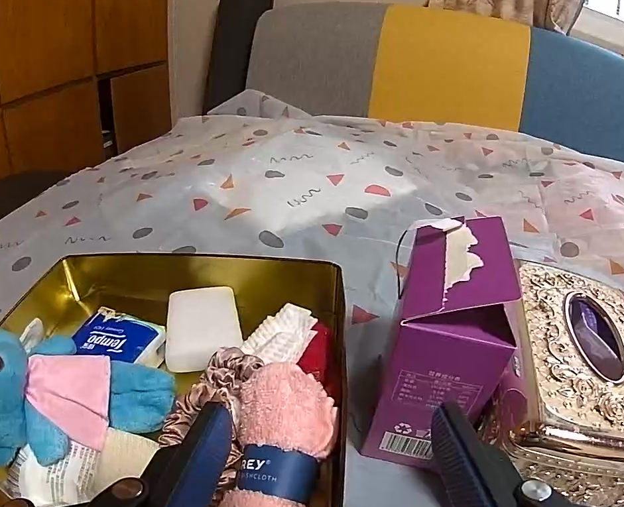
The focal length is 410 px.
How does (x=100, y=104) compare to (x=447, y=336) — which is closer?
(x=447, y=336)

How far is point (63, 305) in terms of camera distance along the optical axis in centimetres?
35.4

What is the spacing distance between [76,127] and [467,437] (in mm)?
1373

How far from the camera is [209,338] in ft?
0.962

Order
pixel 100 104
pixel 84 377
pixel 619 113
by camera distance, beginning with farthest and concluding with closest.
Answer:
1. pixel 100 104
2. pixel 619 113
3. pixel 84 377

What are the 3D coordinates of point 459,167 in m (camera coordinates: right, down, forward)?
(0.305, -0.186, 0.801)

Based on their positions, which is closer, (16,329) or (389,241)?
(16,329)

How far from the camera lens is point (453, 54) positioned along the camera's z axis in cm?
89.0

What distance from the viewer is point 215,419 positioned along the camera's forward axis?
0.330ft

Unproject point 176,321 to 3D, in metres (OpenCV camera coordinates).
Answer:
(-0.108, 0.052, 0.307)

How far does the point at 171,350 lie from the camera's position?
278 millimetres

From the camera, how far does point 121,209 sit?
0.541 metres

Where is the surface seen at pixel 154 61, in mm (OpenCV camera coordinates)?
(-606, -752, 1369)

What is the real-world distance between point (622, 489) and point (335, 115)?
1.024 meters

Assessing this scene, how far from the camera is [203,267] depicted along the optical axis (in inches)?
13.99

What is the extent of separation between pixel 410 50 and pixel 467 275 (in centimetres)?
92.5

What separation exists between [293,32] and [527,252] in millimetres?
899

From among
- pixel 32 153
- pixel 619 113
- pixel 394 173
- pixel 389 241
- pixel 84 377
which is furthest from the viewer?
pixel 32 153

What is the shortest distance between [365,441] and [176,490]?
0.207 m

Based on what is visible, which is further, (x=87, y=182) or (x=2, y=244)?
(x=87, y=182)

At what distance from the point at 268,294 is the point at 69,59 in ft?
3.791

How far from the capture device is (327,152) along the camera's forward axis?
66.5 cm

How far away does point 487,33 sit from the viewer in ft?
2.796
